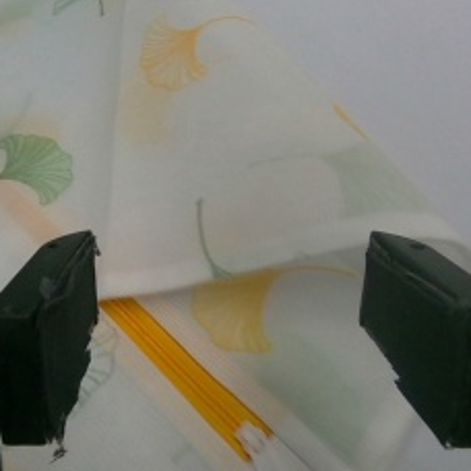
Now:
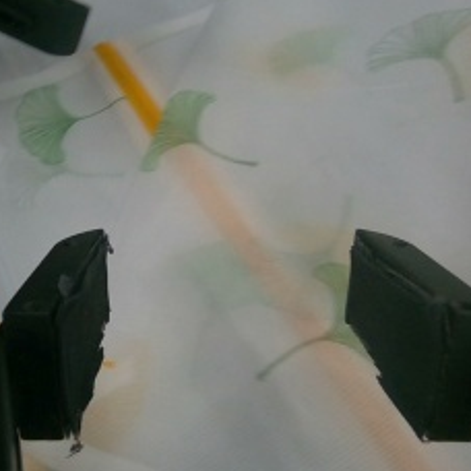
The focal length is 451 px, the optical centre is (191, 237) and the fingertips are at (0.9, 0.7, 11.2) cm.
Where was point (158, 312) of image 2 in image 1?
out of view
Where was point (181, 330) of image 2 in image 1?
out of view
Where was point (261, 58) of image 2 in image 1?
out of view
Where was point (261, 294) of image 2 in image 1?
out of view
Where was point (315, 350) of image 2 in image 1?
out of view
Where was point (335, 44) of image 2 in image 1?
[33, 3]
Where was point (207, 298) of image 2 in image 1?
out of view
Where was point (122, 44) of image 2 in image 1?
out of view
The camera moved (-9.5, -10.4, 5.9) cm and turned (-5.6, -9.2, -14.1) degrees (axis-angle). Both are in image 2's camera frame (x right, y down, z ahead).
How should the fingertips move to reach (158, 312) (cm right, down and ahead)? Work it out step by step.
Match in image 1: out of view, so can't triangulate
Estimated depth ≈ 17.8 cm
Right of the camera = (x - centre x) * depth / focal length = (158 - 191) * 17.8 / 451 = -1.3 cm
Down from the camera = (y - centre y) * depth / focal length = (312 - 237) * 17.8 / 451 = 3.0 cm
Offset = (right, down, depth) - fingertips = (-1.3, 3.0, 17.8) - (0.9, 0.7, 11.2) = (-2.2, 2.3, 6.6) cm
Between the fingers? no
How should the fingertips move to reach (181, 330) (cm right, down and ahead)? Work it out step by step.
Match in image 1: out of view, so can't triangulate
Estimated depth ≈ 17.3 cm
Right of the camera = (x - centre x) * depth / focal length = (181 - 191) * 17.3 / 451 = -0.4 cm
Down from the camera = (y - centre y) * depth / focal length = (330 - 237) * 17.3 / 451 = 3.6 cm
Offset = (right, down, depth) - fingertips = (-0.4, 3.6, 17.3) - (0.9, 0.7, 11.2) = (-1.3, 2.9, 6.1) cm
Between the fingers? no
